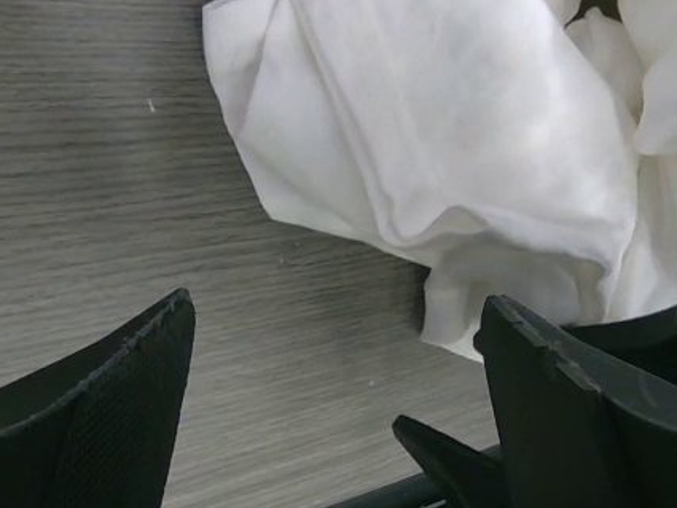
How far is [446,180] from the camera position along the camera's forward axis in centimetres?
20.2

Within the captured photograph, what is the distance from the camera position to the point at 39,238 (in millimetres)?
181

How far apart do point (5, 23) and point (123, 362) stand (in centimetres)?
10.8

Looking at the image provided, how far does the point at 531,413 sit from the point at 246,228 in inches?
4.93

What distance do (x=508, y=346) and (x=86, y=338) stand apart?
134 mm

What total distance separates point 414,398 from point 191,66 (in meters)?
0.17

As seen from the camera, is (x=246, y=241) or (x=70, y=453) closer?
(x=70, y=453)

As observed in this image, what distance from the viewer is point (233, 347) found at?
0.23 meters

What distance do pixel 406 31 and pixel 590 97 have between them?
71 mm

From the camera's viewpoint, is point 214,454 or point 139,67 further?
point 214,454

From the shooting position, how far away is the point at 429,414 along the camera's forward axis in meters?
0.29

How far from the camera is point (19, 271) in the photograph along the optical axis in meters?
0.18

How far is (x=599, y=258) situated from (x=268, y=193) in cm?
11.3

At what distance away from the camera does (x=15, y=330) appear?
0.614 ft

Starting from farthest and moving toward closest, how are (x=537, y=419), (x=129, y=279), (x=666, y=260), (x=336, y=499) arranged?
(x=336, y=499), (x=666, y=260), (x=129, y=279), (x=537, y=419)

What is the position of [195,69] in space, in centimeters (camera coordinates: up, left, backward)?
(5.5, 4.3, -18.6)

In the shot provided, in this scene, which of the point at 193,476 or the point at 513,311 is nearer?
the point at 513,311

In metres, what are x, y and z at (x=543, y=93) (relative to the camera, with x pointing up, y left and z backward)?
(0.053, -0.068, -0.202)

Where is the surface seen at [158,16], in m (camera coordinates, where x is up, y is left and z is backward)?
(0.068, 0.051, -0.176)

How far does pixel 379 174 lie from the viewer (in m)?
0.20

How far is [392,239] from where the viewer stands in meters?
0.20

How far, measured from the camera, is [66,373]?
9.7 centimetres

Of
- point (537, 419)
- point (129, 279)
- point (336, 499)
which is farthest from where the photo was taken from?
point (336, 499)
